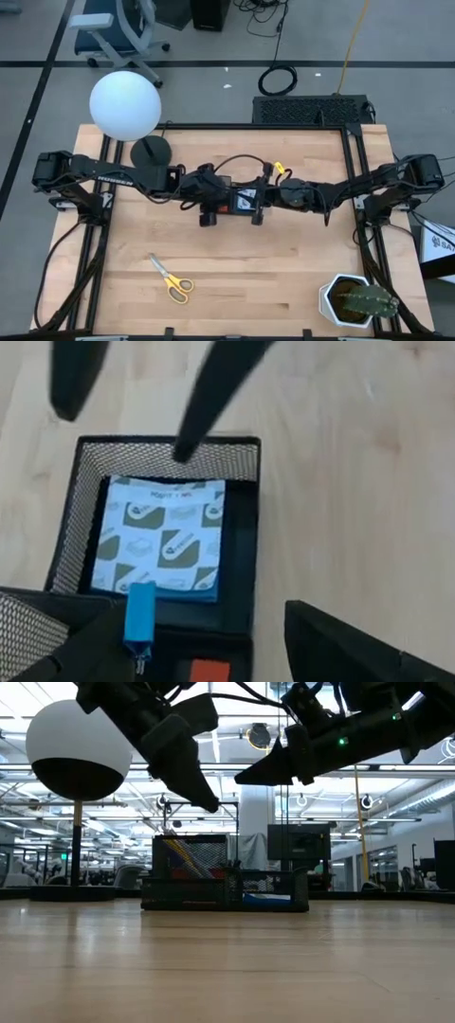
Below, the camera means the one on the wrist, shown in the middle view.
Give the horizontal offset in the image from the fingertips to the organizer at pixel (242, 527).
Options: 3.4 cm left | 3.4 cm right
3.4 cm right
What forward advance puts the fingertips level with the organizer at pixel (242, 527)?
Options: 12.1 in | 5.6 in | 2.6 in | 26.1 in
5.6 in
